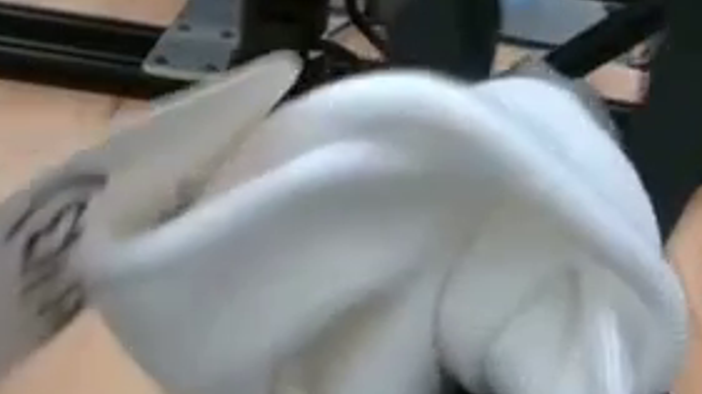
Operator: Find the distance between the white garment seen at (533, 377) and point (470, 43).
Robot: Approx. 5.8 cm.
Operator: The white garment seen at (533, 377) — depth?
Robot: Approx. 8.2 cm.
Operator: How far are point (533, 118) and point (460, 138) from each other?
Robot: Approx. 1.1 cm.
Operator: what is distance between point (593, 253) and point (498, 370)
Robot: Approx. 1.7 cm.
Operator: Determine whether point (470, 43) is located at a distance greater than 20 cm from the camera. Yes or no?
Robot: No.
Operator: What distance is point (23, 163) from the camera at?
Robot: Approx. 48.8 cm.
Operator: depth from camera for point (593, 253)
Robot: Approx. 8.8 cm.
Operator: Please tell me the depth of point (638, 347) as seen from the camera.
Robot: Approx. 8.4 cm.
